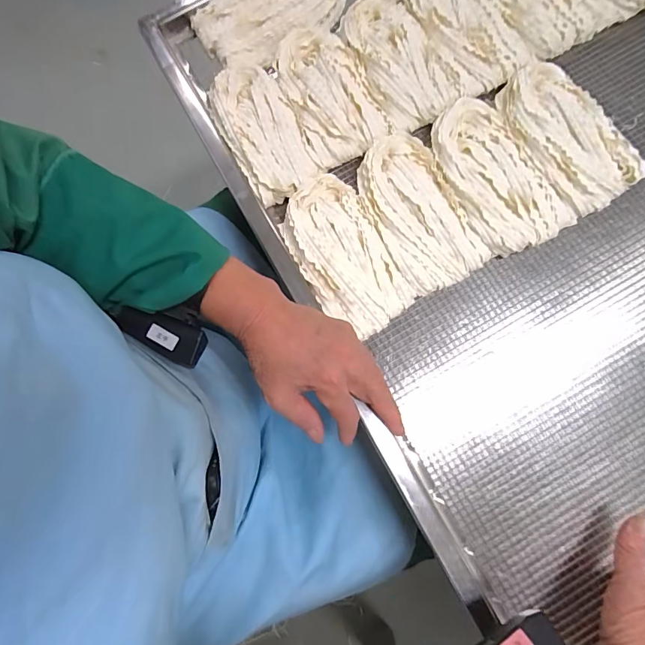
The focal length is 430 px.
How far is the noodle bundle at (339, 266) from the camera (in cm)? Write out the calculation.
Endpoints: (302, 186), (384, 328)
Real span ≈ 15.6 cm
Apparent span = √((384 − 302)² + (328 − 186)²) = 164 px
Depth = focal length × real span ÷ apparent span = 430 × 15.6 ÷ 164 = 40.9 cm
